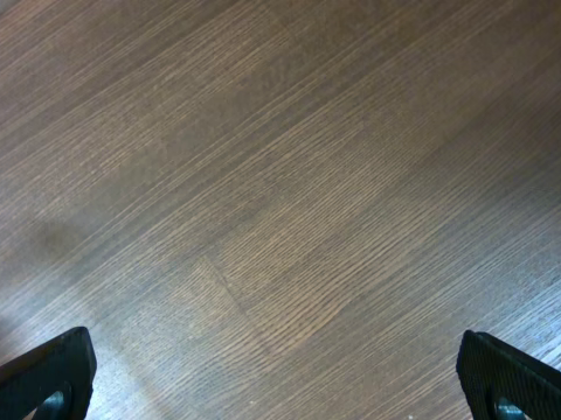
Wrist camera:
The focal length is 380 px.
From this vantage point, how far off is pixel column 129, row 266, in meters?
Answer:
0.311
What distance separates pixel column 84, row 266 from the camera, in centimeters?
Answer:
31.3
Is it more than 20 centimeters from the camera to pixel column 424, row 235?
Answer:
Yep
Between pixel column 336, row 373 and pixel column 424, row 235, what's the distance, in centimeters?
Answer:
12.8
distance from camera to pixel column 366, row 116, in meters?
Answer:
0.310
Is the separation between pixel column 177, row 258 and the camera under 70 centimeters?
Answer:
Yep
